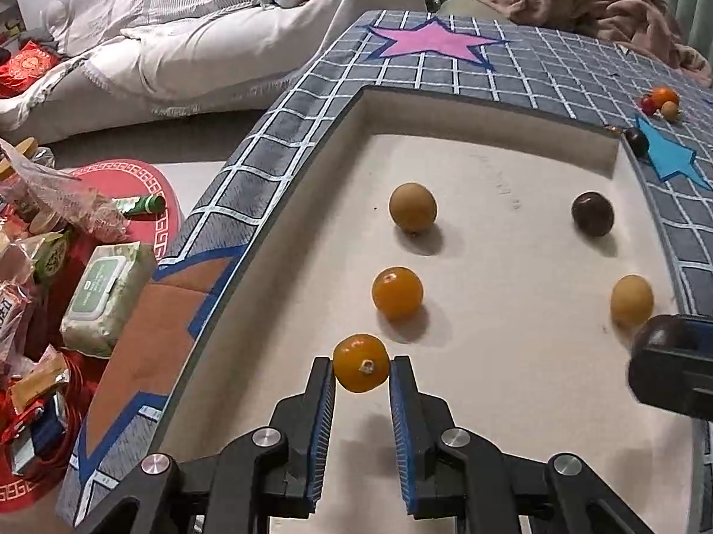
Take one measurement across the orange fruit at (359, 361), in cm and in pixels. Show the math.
Real span ≈ 1.9 cm
Opposite edges: (347, 337), (373, 389)
Span in pixels = √((373 - 347)² + (389 - 337)²) = 58 px
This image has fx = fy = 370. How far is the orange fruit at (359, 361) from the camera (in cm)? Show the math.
Distance from the camera = focal length × real span / span in pixels = 370 × 1.9 / 58 = 12.1 cm
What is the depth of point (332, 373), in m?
0.11
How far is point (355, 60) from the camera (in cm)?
37.9
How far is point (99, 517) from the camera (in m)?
0.05
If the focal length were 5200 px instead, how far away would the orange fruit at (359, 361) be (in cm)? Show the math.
Distance from the camera = focal length × real span / span in pixels = 5200 × 1.9 / 58 = 170.3 cm
